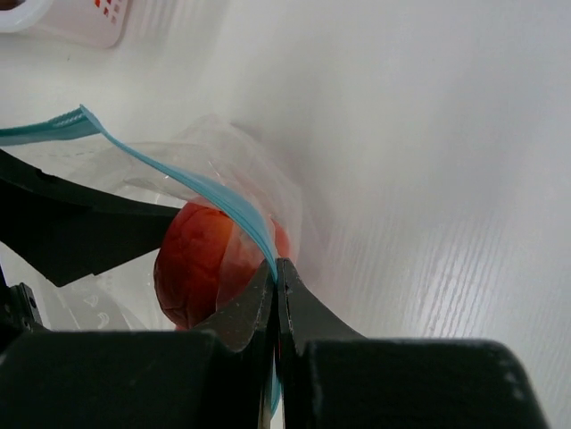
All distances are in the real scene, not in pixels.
Question: Compute the norm of the vector from point x=254, y=222 to point x=41, y=160. A rough figure will do.
Answer: Close to 0.30 m.

Question: Which is the far one, point x=186, y=25 or point x=254, y=222?
Answer: Point x=186, y=25 is deeper.

Question: Point x=38, y=45 to point x=352, y=297, how far? A rough figure will do.
Answer: 0.38 m

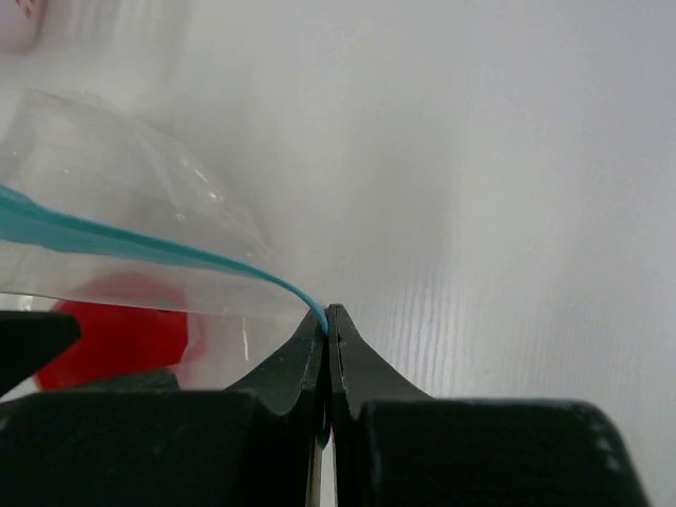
Question: Compute the norm of the vector from point x=344, y=341 to point x=306, y=382. A rough figure will do.
Answer: Close to 0.03 m.

Question: Which is the far one, point x=344, y=341 or point x=299, y=287?
Answer: Point x=299, y=287 is deeper.

Question: Point x=452, y=58 to point x=299, y=287, how far? A rough figure will do.
Answer: 0.19 m

